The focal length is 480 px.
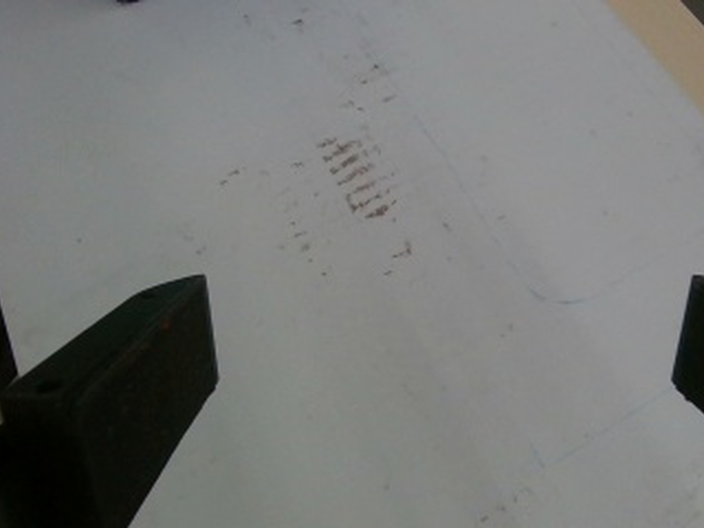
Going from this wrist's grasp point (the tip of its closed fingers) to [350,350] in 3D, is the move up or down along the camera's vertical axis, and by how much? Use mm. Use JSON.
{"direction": "down", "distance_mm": 47}

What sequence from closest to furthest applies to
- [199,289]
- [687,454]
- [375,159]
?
[199,289], [687,454], [375,159]

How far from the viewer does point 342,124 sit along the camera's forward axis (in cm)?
35.3

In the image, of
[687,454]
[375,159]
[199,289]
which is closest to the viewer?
[199,289]

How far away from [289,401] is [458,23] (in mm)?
321

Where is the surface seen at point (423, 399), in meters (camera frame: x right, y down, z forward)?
(0.043, 0.081, 0.283)

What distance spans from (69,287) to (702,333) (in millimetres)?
340

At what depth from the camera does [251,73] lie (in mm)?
372

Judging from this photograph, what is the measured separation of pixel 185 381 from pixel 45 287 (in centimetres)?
28.8

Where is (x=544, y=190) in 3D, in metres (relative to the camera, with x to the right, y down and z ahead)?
(0.137, -0.052, 0.328)

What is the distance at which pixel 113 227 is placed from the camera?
333 millimetres

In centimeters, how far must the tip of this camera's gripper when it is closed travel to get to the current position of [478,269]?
20.9

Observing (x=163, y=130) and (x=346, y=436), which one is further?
(x=163, y=130)

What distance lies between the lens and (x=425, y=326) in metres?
0.298

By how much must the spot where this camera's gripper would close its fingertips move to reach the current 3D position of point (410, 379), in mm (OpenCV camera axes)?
(16, 63, 177)

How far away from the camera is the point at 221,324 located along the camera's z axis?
30.6cm

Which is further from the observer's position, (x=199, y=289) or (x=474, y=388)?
(x=474, y=388)

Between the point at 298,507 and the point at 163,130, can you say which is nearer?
the point at 298,507

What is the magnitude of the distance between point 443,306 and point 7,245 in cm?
28.6

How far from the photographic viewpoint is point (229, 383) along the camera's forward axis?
293mm

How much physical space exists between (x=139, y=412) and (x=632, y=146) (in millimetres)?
375

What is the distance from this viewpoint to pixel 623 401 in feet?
0.907

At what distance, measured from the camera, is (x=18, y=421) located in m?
0.059

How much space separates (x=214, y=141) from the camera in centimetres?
35.2

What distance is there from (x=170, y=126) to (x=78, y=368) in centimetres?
32.9

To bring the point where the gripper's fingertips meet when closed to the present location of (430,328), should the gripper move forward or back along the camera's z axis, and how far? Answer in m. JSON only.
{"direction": "forward", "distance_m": 0.186}

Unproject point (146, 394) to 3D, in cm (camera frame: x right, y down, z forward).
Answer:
(-3.0, 1.9, 7.3)
